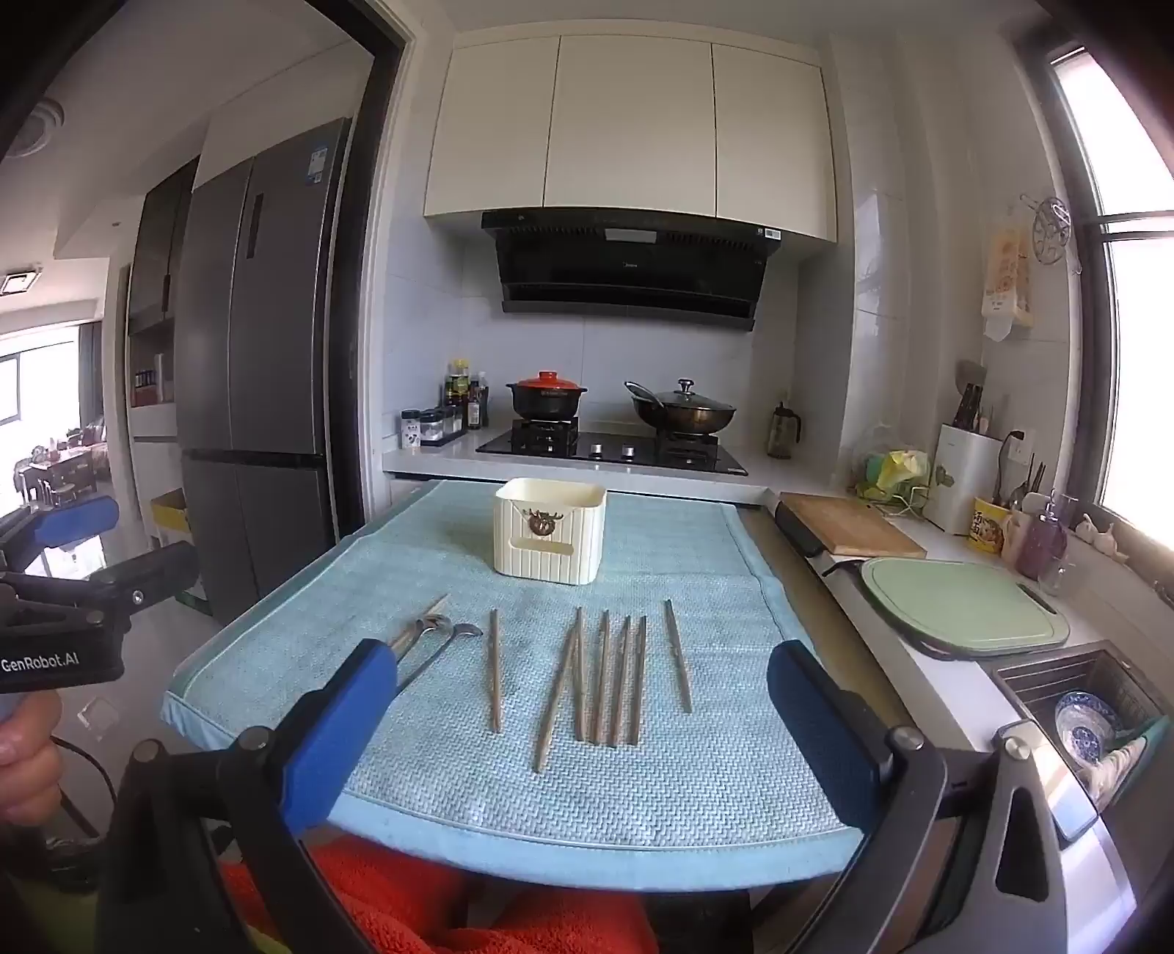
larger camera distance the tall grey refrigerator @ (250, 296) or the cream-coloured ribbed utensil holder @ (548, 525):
the tall grey refrigerator
